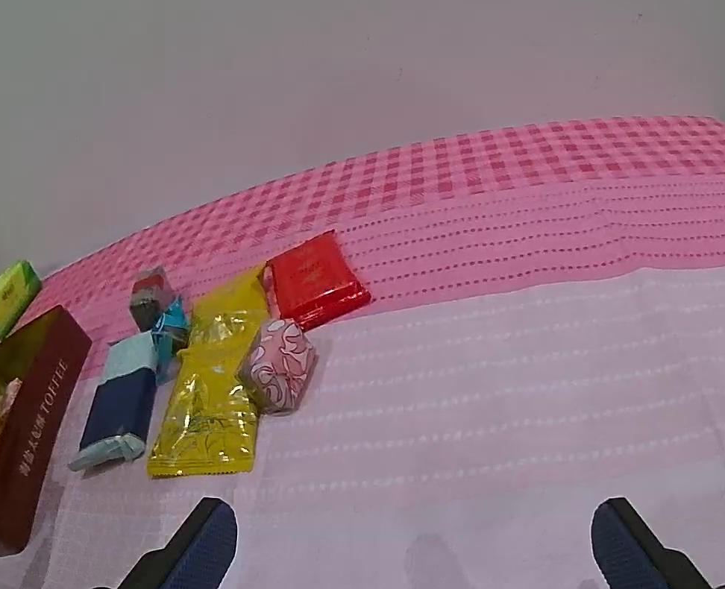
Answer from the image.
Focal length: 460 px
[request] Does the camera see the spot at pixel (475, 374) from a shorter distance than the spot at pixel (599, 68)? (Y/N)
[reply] Y
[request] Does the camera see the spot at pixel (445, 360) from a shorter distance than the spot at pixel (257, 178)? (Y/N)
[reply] Y
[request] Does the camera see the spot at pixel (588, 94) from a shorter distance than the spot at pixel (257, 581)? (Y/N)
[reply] N
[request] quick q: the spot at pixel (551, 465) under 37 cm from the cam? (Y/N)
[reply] Y
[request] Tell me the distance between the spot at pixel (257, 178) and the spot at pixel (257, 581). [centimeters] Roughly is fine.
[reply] 48 cm
